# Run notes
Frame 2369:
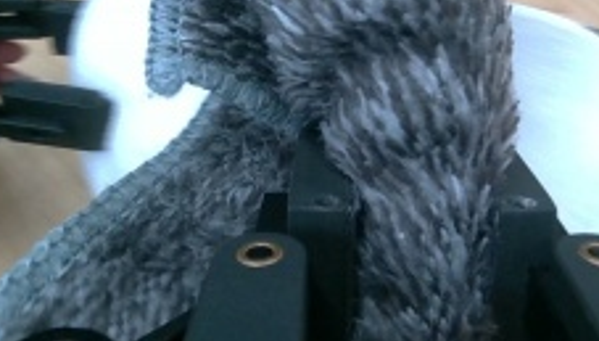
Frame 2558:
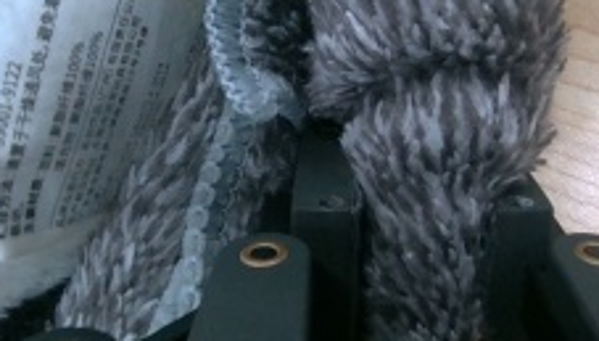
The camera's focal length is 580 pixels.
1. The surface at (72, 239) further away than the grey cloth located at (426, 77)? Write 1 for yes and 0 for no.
1
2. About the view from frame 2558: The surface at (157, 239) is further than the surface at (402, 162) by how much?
2.4 centimetres.
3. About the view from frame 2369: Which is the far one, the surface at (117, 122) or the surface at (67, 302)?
The surface at (117, 122).
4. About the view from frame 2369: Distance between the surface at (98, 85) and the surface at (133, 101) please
1.7 centimetres.
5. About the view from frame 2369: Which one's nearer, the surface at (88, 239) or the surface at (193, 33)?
The surface at (193, 33).
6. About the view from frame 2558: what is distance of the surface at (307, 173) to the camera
8.4 centimetres.
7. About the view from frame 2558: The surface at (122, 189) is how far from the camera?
10.3 centimetres.
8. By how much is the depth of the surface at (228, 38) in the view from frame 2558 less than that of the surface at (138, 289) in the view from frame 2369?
2.1 centimetres.
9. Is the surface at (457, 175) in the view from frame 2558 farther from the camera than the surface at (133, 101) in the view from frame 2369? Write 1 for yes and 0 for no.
0
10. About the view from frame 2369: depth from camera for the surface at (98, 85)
20.4 centimetres.
